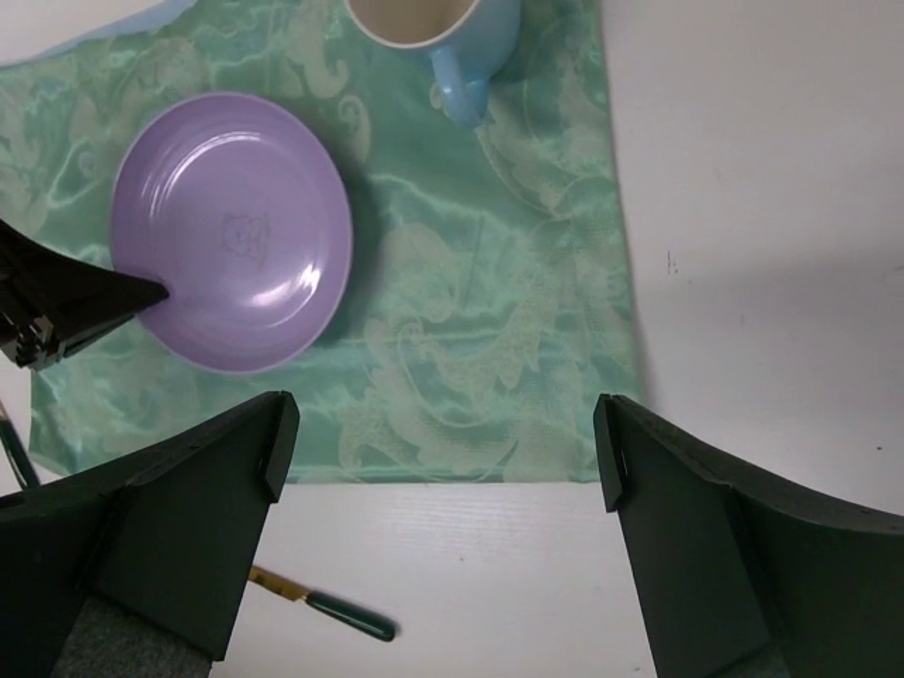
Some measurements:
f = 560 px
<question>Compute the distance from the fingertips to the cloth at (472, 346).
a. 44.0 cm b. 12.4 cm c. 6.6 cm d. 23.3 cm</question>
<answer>d. 23.3 cm</answer>
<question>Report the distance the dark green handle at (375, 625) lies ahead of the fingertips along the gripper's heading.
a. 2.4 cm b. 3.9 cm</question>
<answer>a. 2.4 cm</answer>
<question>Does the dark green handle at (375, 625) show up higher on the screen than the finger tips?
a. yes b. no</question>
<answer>b. no</answer>
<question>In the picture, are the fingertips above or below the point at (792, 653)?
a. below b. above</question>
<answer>b. above</answer>
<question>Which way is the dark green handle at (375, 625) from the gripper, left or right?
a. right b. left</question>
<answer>b. left</answer>
